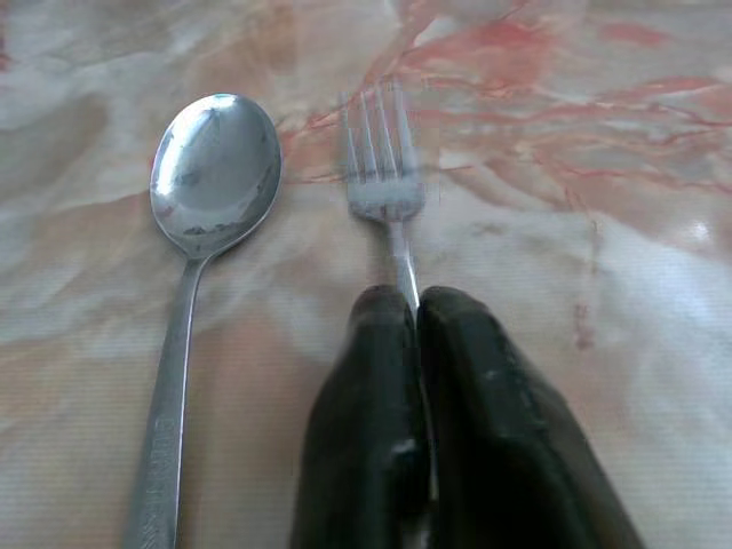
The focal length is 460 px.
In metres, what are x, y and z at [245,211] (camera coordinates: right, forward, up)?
(-0.035, 0.135, 0.017)

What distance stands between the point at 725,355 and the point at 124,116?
21.3 centimetres

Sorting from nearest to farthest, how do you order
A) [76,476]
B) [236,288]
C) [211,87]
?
[76,476] → [236,288] → [211,87]

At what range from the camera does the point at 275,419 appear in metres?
0.10

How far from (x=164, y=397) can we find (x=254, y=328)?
0.085 ft

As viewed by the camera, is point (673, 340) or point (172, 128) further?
point (172, 128)

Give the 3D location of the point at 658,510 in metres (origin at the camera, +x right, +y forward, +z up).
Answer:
(0.055, 0.085, -0.045)

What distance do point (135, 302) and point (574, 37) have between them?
0.20 m

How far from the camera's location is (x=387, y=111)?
0.17 meters

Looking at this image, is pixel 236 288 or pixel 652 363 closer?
pixel 652 363

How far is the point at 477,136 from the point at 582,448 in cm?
11.7

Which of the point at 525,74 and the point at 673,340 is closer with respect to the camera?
the point at 673,340

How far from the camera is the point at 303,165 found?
0.16m

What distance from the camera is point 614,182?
13.9 centimetres

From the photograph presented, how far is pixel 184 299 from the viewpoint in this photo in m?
0.12

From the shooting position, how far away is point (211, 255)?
0.13 meters

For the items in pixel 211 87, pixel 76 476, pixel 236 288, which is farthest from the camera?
pixel 211 87

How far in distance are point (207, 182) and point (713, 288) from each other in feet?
0.45

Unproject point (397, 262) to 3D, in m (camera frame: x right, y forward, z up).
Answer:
(0.009, 0.126, 0.001)

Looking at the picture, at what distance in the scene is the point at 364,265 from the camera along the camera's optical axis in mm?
127

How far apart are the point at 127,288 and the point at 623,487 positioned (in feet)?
0.42

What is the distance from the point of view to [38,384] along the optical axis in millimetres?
113

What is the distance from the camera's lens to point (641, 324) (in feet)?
0.36
